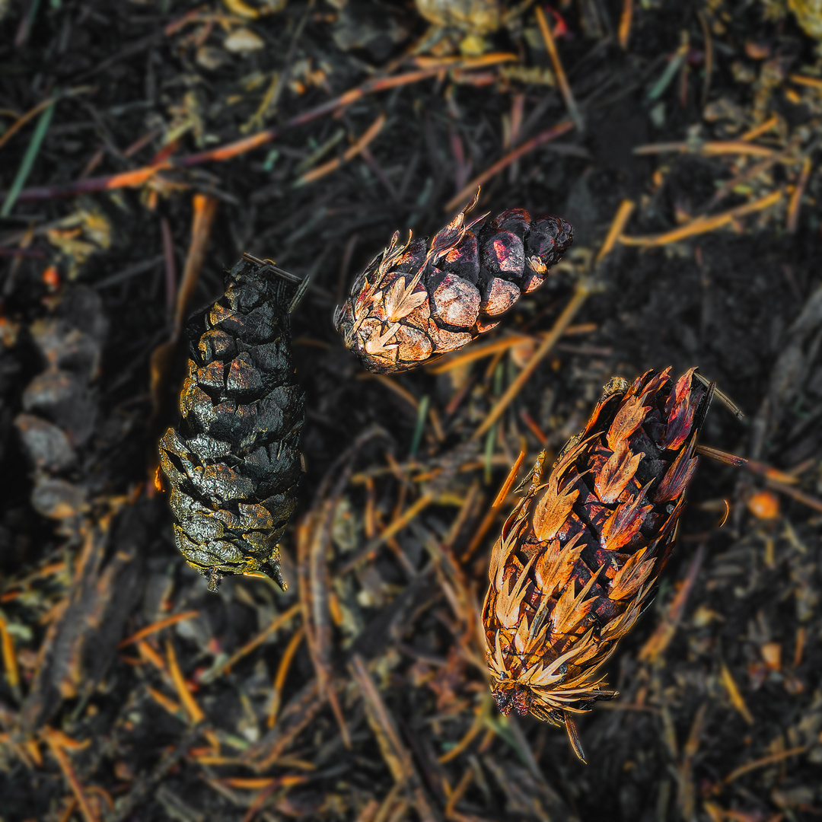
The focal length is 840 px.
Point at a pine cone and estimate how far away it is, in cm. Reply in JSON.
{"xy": [591, 546], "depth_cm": 13.3}
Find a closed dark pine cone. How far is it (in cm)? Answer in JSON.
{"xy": [238, 431], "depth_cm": 13.9}
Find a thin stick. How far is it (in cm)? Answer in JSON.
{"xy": [705, 223], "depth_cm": 18.3}
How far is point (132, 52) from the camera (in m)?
0.177
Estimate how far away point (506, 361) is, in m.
0.182
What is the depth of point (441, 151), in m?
0.180
